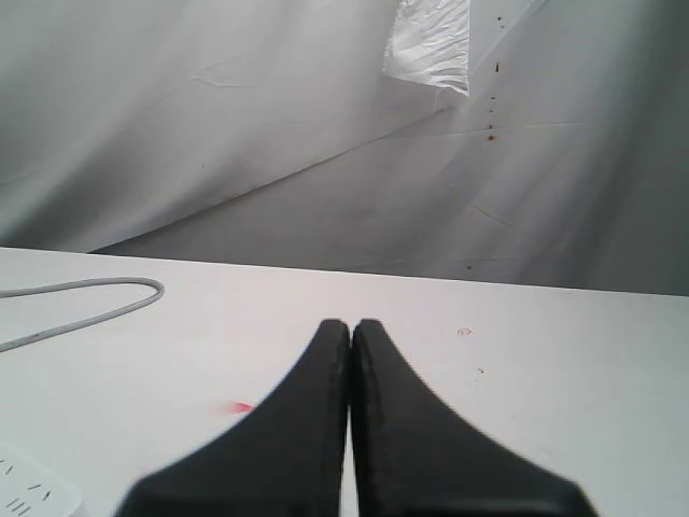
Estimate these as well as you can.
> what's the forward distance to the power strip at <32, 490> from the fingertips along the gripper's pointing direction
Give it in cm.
Looks like 16.1 cm.
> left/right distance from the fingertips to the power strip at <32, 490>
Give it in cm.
Roughly 19.6 cm to the left for the power strip at <32, 490>.
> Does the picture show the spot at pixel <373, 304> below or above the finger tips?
In the picture, the spot at pixel <373, 304> is above the finger tips.
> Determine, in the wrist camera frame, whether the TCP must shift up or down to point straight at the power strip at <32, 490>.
Direction: down.
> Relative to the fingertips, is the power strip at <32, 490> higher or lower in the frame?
In the frame, the power strip at <32, 490> appears lower than the fingertips.
